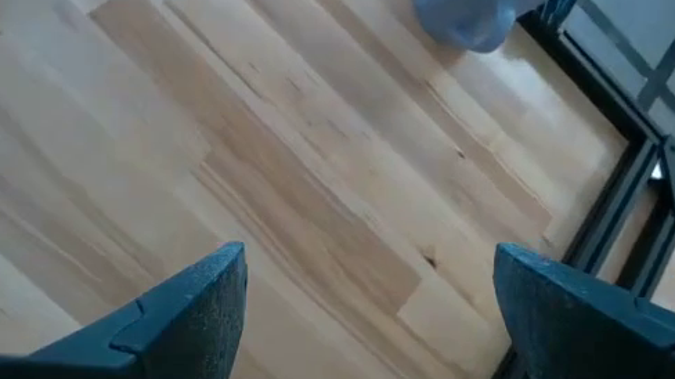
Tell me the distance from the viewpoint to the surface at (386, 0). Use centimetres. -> 36.7
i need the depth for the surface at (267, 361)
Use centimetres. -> 28.5
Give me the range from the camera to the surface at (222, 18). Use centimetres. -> 31.7
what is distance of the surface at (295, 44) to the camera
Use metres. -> 0.333
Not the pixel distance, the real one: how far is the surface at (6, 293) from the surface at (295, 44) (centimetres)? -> 24.0
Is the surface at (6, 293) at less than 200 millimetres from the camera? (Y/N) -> N
